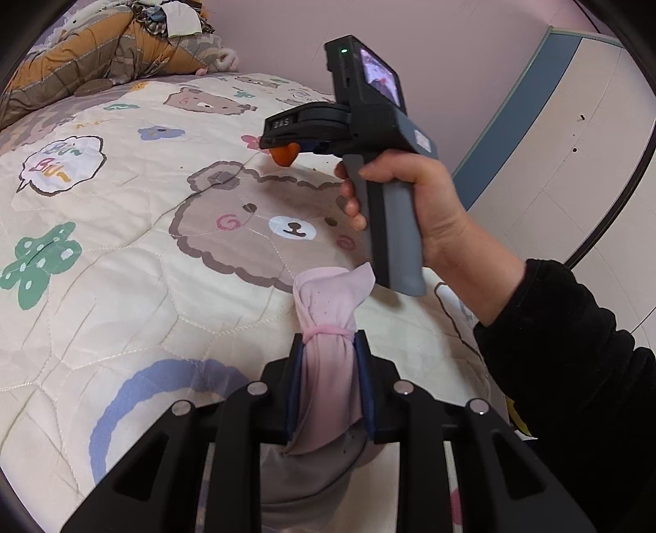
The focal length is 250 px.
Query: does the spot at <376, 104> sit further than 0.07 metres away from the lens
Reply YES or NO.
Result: YES
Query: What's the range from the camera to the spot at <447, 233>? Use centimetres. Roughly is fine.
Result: Its depth is about 17 centimetres.
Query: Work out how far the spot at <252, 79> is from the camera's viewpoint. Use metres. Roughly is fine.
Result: I'd estimate 0.92 metres.
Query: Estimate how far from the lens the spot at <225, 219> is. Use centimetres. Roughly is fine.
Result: I'd say 22 centimetres.
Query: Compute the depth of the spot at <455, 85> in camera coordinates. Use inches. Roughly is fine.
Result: Roughly 44 inches from the viewpoint.
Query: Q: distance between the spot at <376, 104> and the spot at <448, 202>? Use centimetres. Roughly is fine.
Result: Approximately 8 centimetres.
